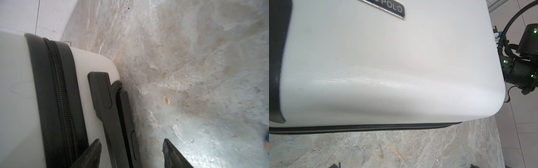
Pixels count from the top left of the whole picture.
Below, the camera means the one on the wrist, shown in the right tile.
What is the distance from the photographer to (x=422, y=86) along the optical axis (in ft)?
0.428

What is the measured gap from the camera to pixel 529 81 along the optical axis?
31.6 cm

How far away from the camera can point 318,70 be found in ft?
0.295

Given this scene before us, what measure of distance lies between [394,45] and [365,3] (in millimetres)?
39

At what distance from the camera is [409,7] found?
0.148 meters

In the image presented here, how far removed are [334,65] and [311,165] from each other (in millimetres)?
225

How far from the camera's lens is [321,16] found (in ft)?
0.326

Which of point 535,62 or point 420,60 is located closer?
point 420,60

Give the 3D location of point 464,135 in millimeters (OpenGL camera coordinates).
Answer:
(211, -168, -476)

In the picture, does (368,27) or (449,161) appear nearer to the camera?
(368,27)

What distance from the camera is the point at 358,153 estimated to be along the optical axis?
0.278 meters

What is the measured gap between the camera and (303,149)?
0.767 ft

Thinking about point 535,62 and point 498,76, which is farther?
point 535,62

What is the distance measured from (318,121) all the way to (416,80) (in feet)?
0.277

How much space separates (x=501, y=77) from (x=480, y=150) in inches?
15.36

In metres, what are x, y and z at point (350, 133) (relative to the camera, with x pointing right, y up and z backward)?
(-0.106, -0.094, -0.280)

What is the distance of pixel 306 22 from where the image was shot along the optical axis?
93mm

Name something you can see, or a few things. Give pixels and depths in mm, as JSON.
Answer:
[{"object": "white shell", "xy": [373, 56], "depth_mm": 111}]
